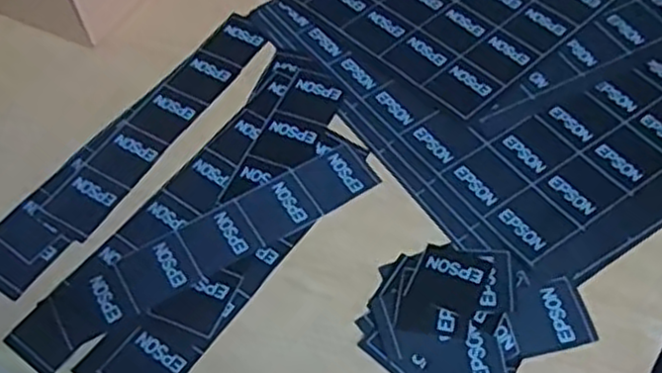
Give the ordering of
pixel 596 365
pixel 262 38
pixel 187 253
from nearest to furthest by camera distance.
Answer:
pixel 596 365 < pixel 187 253 < pixel 262 38

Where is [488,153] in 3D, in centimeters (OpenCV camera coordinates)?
(9.9, -2.1, 46.4)

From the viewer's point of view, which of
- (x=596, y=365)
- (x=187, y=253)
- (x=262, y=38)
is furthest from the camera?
(x=262, y=38)

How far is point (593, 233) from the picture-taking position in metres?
0.423

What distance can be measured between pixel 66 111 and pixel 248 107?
156 millimetres

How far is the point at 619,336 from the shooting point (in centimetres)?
38.9

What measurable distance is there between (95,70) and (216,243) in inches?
8.01

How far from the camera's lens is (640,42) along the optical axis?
511 millimetres

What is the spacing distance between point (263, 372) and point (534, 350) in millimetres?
143

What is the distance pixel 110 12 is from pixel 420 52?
9.02 inches

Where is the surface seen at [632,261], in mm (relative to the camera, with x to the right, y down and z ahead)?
(170, 42, 414)

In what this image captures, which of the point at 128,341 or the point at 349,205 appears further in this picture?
the point at 349,205

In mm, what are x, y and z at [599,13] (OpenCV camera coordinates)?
(192, -124, 529)

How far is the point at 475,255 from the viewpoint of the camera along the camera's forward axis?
16.57 inches

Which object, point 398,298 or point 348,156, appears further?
point 348,156

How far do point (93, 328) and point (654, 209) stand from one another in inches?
12.95

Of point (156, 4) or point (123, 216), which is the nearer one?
point (123, 216)

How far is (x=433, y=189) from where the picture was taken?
1.481 ft

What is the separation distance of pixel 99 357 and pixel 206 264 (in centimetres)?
7.7

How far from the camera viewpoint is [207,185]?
0.465 meters

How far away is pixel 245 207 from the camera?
45.4 centimetres

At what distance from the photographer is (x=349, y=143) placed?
0.476 meters

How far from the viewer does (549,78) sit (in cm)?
49.5
